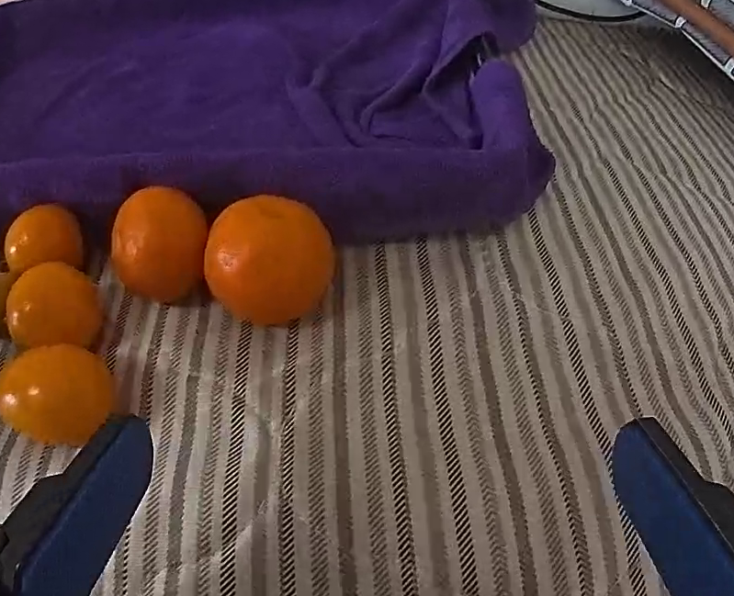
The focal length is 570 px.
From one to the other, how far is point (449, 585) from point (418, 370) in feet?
0.229

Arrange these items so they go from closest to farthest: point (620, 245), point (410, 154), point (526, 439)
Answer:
1. point (526, 439)
2. point (410, 154)
3. point (620, 245)

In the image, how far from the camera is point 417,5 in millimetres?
306

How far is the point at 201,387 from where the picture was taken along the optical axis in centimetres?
17.5

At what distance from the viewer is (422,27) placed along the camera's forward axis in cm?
30.2

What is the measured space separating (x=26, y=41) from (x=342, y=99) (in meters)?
0.246

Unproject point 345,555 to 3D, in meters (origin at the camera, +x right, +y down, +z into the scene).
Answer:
(-0.006, 0.070, 0.143)

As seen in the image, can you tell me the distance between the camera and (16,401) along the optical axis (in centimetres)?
14.6

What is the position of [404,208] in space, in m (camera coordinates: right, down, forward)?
(0.013, -0.032, 0.200)

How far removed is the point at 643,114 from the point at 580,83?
0.138ft

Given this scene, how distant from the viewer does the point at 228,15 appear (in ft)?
1.064

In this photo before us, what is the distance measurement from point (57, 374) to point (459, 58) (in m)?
0.222

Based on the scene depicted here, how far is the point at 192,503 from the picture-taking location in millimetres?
151

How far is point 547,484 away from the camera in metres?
0.154

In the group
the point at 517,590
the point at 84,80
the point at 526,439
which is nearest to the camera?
the point at 517,590

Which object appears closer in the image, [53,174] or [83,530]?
[83,530]

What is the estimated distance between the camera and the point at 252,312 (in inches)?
6.93

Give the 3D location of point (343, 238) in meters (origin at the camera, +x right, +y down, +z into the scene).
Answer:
(-0.009, -0.022, 0.210)

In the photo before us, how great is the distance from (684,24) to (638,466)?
30.6 centimetres

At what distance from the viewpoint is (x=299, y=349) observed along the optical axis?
18.4 cm

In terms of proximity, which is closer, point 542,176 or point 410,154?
point 410,154

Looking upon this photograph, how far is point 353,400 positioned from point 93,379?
0.262 ft

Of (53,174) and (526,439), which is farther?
(53,174)
